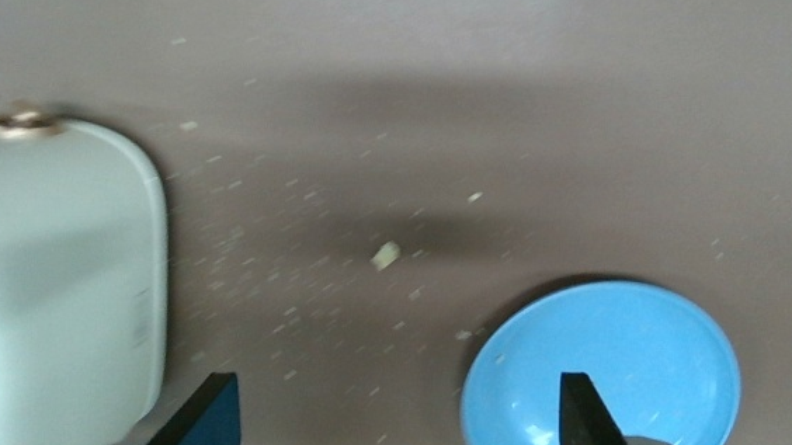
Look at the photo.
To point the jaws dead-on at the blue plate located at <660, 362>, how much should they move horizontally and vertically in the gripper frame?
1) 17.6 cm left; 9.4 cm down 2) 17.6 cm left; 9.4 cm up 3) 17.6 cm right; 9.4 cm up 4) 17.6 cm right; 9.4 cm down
4
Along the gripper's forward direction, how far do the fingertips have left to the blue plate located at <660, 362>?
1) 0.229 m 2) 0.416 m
1
